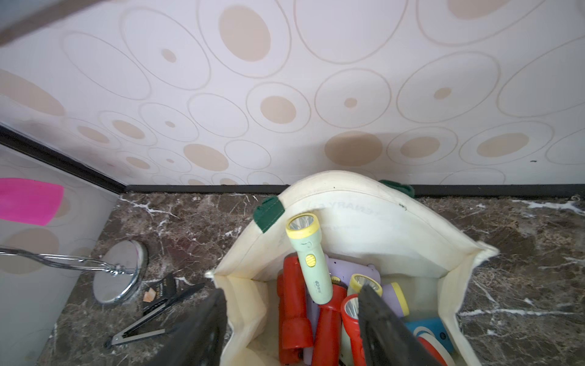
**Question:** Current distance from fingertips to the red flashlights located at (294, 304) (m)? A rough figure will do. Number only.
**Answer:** 0.25

